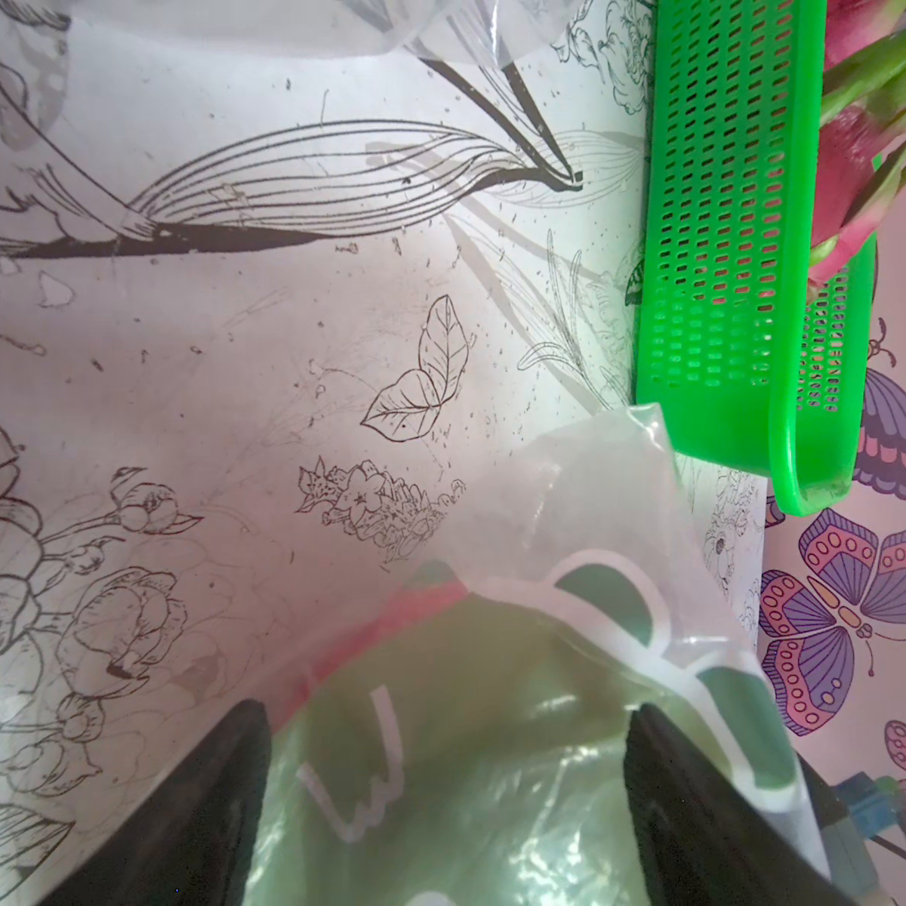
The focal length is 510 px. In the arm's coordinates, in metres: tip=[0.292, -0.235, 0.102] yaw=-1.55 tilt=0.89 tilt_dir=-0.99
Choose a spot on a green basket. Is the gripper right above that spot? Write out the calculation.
Green basket: at (750, 356)
Going straight down, the gripper lands at: (241, 609)
Offset right in the image ≈ 0.235 m
Offset up in the image ≈ 0.086 m
Image right, in the arm's axes = (cos(yaw), sin(yaw)) = (cos(-1.55), sin(-1.55)) = (0.021, -1.000)
Image up, in the arm's axes = (-sin(yaw), cos(yaw)) = (1.000, 0.021)
Move = offset right · image right + offset up · image up = 0.235 · (0.021, -1.000) + 0.086 · (1.000, 0.021) = (0.091, -0.233) m
Target = tip + move = (0.292, -0.235) + (0.091, -0.233) = (0.383, -0.468) m
Length of the move = √(0.091² + (-0.233)²) = 0.250 m
Lined up (within 0.02 m)? 0.250 ≥ 0.02, so no
